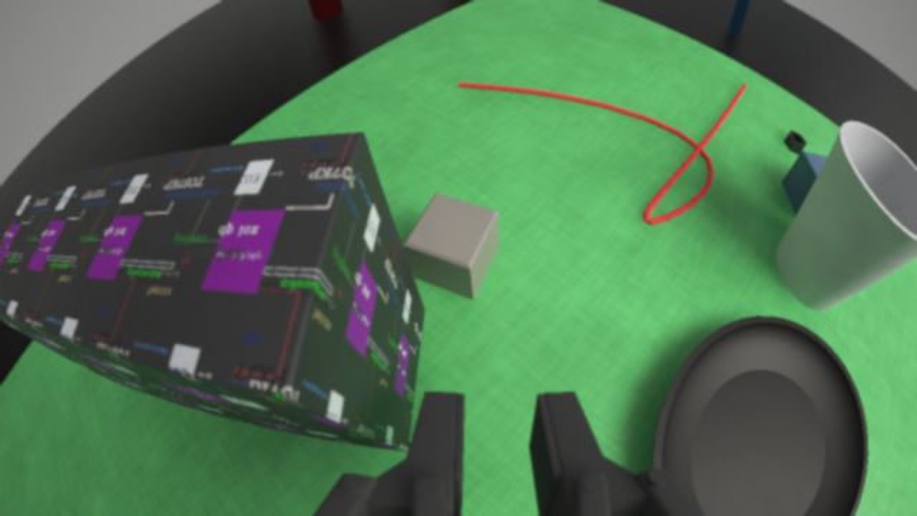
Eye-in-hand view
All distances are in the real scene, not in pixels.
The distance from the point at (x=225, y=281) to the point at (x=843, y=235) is 258 mm.
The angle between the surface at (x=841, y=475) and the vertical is 64 deg.
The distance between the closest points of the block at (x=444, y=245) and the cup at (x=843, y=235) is 180 mm.
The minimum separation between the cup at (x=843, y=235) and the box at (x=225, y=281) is 213 mm.
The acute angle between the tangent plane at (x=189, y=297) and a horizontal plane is 0 deg.
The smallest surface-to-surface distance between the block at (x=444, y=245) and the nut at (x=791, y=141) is 279 mm.
